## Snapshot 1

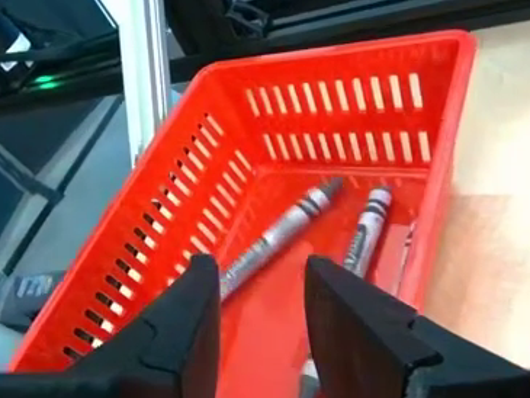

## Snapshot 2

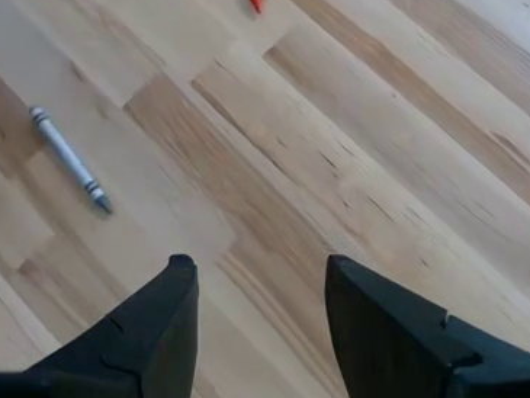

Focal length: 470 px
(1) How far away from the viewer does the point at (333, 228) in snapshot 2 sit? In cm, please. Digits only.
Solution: 29.8
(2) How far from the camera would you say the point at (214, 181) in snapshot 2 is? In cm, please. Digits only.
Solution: 30.2
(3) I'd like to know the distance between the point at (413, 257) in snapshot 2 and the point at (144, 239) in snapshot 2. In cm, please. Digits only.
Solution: 16.8
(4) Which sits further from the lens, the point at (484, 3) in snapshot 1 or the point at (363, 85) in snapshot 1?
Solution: point at (484, 3) in snapshot 1
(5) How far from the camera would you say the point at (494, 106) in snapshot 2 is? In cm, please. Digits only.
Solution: 31.0
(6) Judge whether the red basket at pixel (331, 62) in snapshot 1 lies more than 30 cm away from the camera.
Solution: No.
